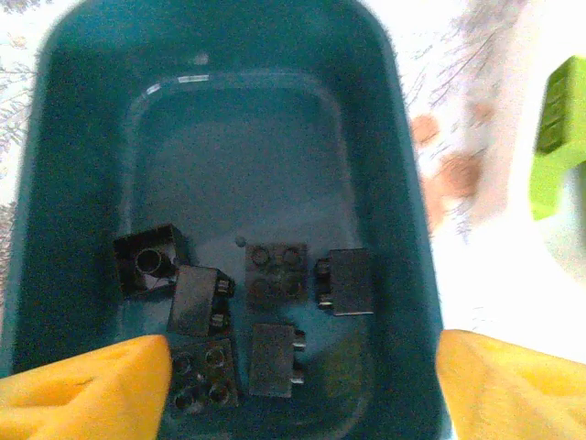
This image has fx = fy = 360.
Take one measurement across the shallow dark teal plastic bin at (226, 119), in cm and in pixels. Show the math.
Physical size ~ 16.3 cm
Opposite edges: (16, 219), (424, 219)
Size in the image = 424 - 16 = 408 px
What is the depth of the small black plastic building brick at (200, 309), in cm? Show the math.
Physical size ~ 3.1 cm
Opposite edges: (197, 335), (206, 268)
Size in the image = sqrt((206 - 197)**2 + (335 - 268)**2) = 68 px
Depth = focal length * physical size / size in the image = 360 * 3.1 / 68 = 16.4 cm
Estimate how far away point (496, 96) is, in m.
0.24
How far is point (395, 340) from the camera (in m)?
0.17
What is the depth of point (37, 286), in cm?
14.0
